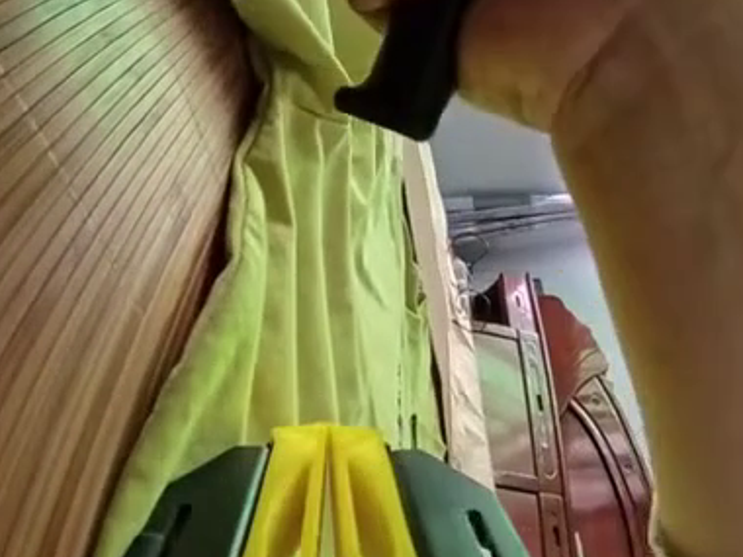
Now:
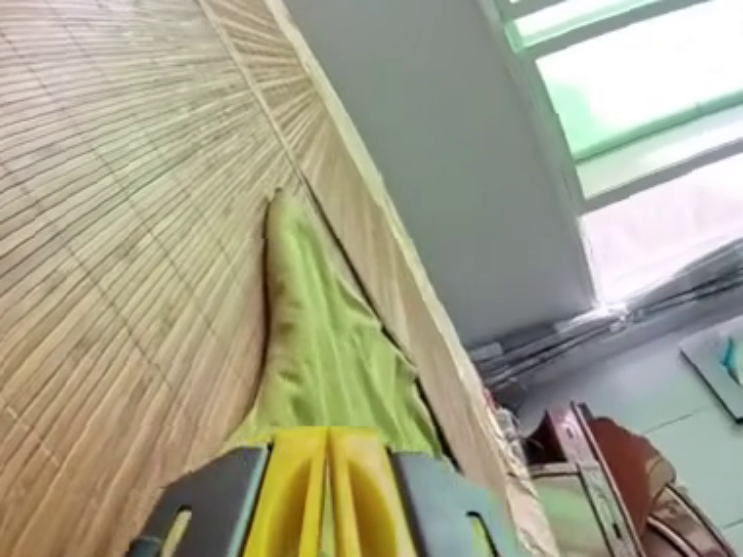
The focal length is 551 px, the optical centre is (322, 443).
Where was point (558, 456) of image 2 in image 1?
[502, 319]
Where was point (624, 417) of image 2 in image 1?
[573, 302]
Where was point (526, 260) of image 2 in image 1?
[521, 127]
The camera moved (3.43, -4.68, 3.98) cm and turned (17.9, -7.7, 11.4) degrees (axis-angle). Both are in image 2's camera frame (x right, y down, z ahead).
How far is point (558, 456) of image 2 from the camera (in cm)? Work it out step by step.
Same point in image 1: (502, 319)
Lens distortion: too large to triangulate
Estimated depth ≈ 189.0 cm
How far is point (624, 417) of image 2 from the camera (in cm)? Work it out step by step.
Same point in image 1: (573, 302)
Lens distortion: too large to triangulate
Estimated depth ≈ 204.6 cm
